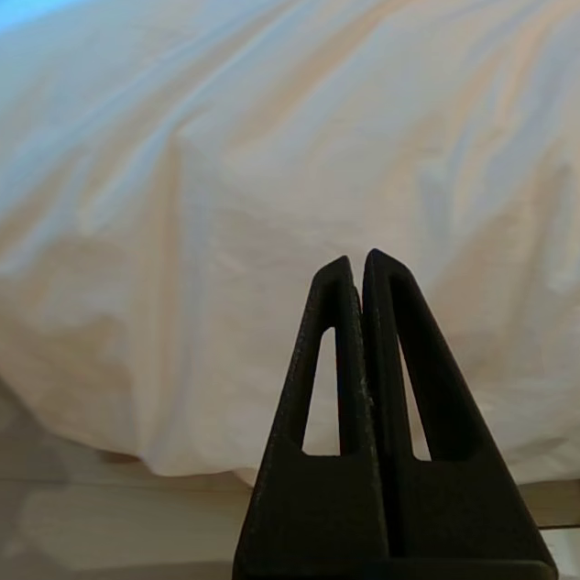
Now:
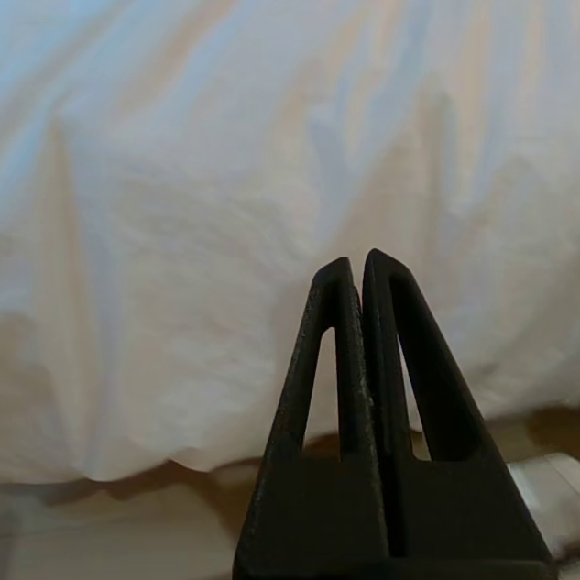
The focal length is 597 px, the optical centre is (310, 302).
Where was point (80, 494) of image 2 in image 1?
[134, 456]
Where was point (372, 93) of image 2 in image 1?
[490, 153]
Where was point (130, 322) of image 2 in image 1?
[213, 342]
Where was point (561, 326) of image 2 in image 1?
out of view
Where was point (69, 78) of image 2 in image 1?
[192, 98]
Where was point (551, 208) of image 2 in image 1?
out of view
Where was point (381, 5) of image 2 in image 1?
[517, 56]
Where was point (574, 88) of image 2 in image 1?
out of view
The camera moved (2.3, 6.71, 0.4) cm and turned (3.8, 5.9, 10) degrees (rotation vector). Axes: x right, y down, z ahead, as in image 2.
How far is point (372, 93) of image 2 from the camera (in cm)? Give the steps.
In image 1: (490, 153)
Lens distortion: small
Without the rotation = (490, 153) rotated by (-3.8, -5.9, -10) degrees = (399, 175)
Parallax in y = 175 - 93 = 82 px
Pixels from centre = 175 - 302 = -127 px
Depth = (focal length * move down - pixels from centre * move ahead) / parallax = (597 * 6.71 - (-127) * 0.4) / 82 = (4005.87 - (-50.8)) / 82 = 4056.67 / 82 = 49.5 cm
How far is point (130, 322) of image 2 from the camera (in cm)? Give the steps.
In image 1: (213, 342)
Lens distortion: small
Without the rotation = (213, 342) rotated by (-3.8, -5.9, -10) degrees = (160, 405)
Parallax in y = 405 - 322 = 83 px
Pixels from centre = 405 - 302 = 103 px
Depth = (focal length * move down - pixels from centre * move ahead) / parallax = (597 * 6.71 - 103 * 0.4) / 83 = (4005.87 - 41.2) / 83 = 3964.67 / 83 = 47.8 cm
